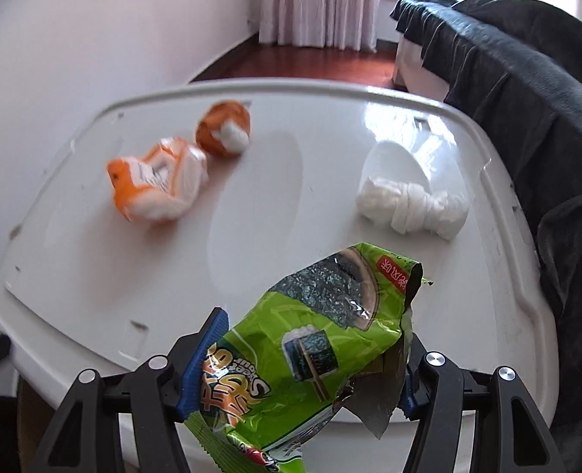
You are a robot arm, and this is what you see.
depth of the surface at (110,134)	30.5 cm.
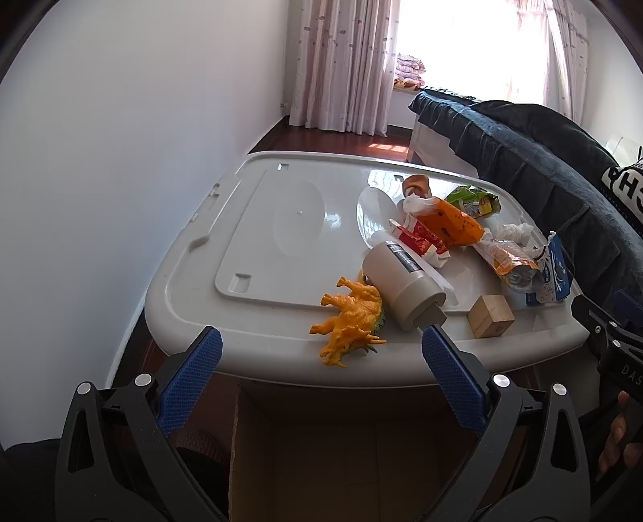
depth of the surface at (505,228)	32.7 cm.
